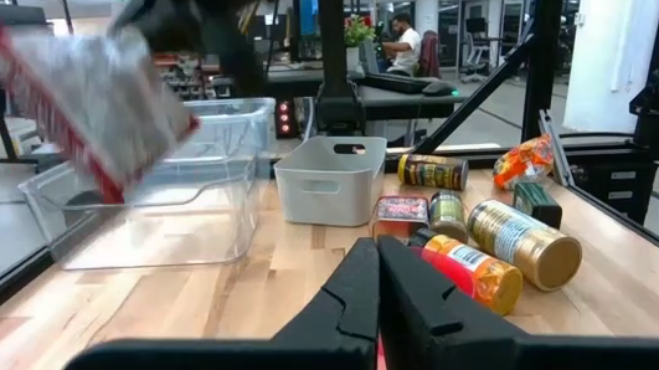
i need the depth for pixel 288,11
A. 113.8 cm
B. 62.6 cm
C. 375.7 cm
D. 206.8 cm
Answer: A.
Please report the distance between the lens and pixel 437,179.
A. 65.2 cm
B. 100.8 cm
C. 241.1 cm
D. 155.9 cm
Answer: A.
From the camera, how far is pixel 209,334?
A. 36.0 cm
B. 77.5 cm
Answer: A.
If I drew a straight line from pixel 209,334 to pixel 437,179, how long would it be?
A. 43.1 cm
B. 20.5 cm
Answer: A.
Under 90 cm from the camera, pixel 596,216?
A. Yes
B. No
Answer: A.
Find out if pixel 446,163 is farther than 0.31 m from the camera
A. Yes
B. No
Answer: A.
